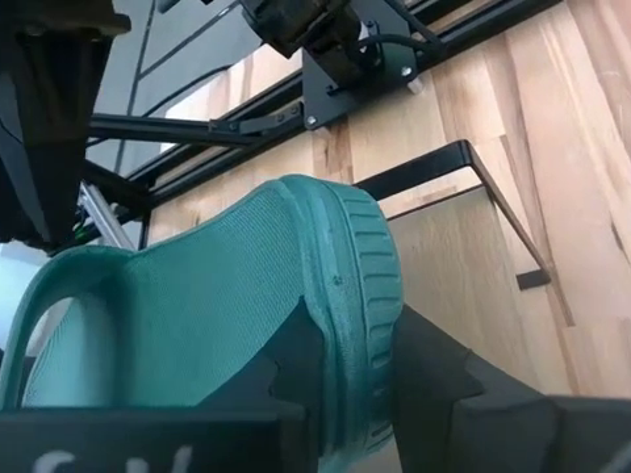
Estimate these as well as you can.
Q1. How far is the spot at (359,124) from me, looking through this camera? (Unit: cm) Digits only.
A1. 41.3

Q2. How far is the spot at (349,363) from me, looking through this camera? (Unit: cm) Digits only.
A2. 8.5

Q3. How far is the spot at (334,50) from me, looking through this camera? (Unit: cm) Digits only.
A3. 38.9

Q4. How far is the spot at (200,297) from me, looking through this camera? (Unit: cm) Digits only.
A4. 14.6

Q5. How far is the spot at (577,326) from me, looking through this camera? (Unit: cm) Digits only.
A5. 25.8

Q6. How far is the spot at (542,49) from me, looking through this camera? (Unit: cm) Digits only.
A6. 32.8

